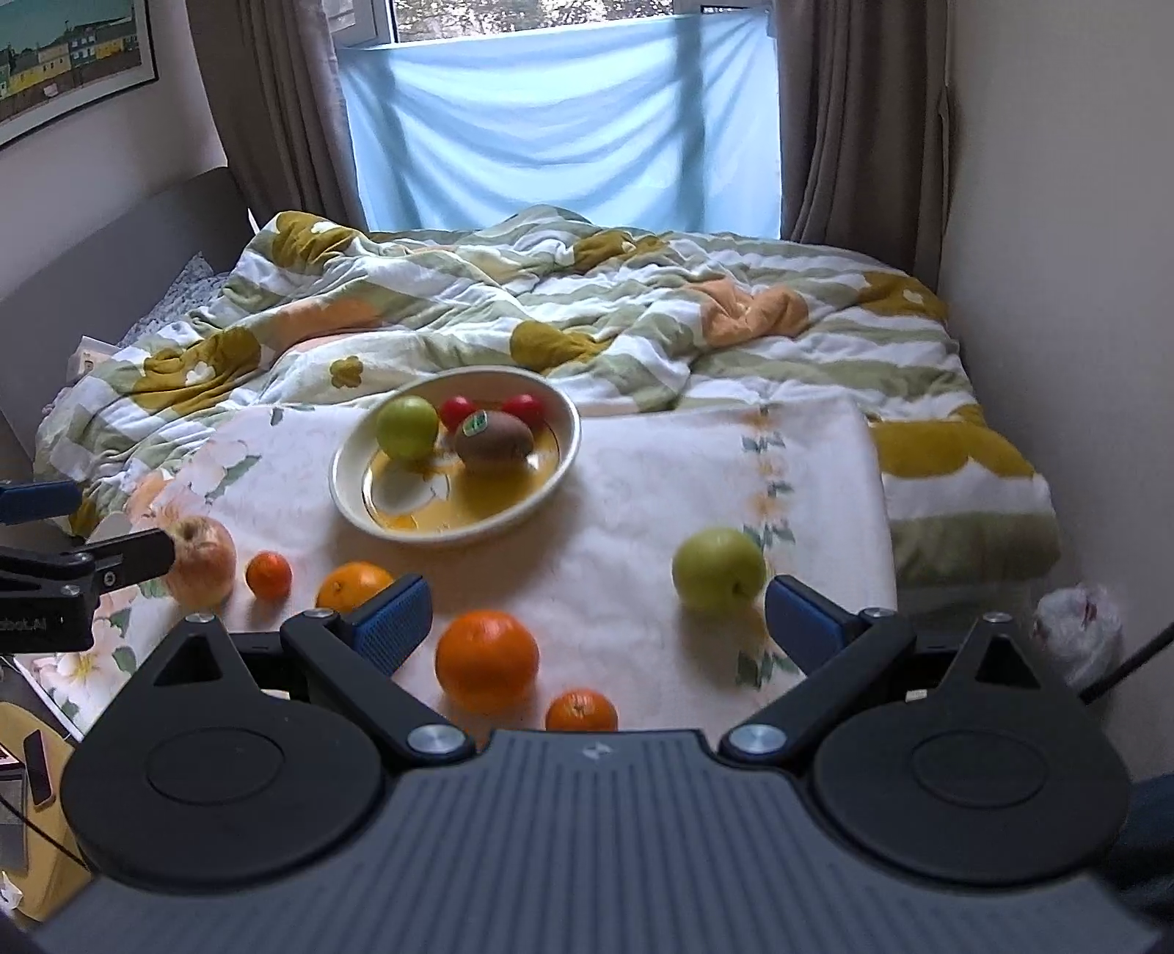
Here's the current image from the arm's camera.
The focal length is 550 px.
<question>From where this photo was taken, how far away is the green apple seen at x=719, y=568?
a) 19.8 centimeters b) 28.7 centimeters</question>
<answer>b</answer>
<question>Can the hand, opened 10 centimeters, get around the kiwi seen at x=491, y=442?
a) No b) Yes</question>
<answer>b</answer>
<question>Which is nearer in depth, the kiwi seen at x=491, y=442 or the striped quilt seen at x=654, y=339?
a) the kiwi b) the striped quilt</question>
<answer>a</answer>
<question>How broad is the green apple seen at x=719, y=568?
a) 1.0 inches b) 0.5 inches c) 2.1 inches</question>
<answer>c</answer>
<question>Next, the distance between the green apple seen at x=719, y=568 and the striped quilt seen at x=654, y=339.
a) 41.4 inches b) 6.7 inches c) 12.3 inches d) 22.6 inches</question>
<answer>d</answer>
